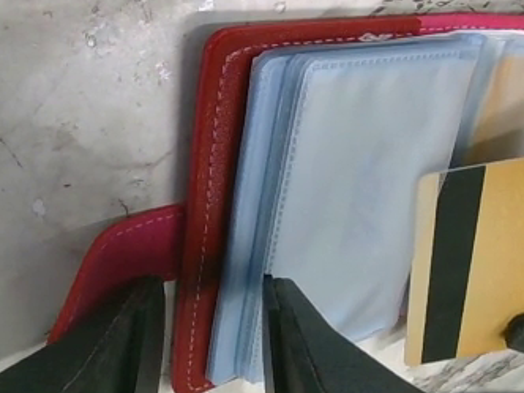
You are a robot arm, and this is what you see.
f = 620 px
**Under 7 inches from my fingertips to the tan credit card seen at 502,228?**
yes

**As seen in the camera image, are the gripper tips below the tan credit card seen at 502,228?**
yes

